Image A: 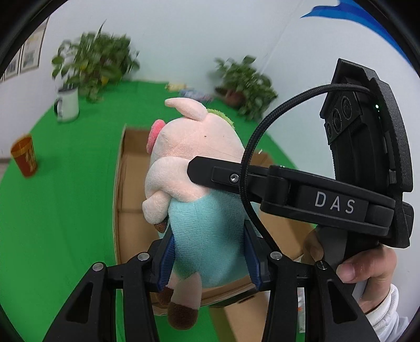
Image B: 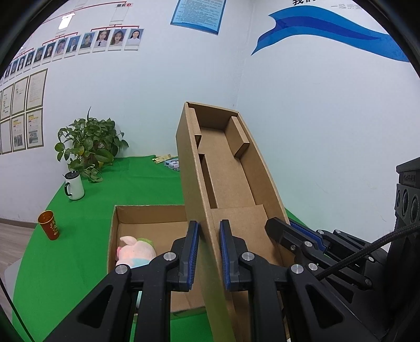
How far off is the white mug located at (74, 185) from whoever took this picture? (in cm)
61.3
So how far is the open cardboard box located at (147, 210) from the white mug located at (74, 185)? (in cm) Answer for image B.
46.3
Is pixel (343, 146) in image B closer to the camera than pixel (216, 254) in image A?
nope
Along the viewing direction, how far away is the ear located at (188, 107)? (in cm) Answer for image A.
12.6
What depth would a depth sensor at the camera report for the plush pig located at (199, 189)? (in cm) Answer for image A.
11.0
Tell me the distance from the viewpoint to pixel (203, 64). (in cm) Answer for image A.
96.4
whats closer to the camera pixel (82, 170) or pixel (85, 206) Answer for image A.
pixel (85, 206)
